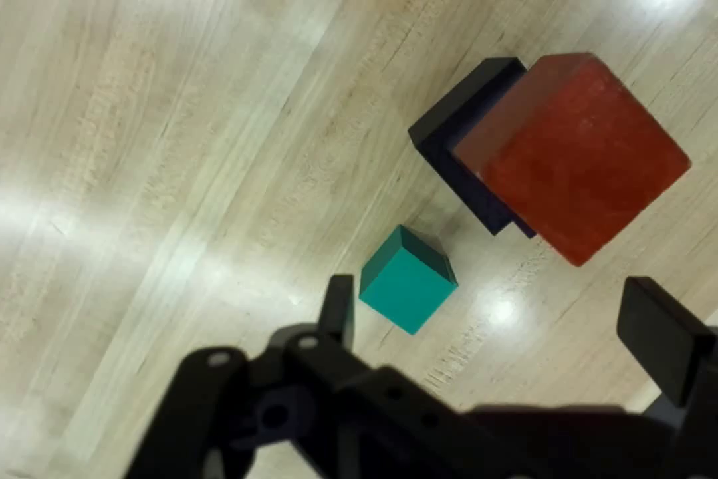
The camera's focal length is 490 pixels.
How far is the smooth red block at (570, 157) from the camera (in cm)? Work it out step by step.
True span: about 4.8 cm
Edge pixels: (517, 213), (631, 95)
Span in the image = sqrt((631 - 517)^2 + (213 - 95)^2) = 164 px
Depth = focal length * true span / span in the image = 490 * 4.8 / 164 = 14.3 cm
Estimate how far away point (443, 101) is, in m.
0.295
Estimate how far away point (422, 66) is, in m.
0.302
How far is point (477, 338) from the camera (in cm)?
37.2
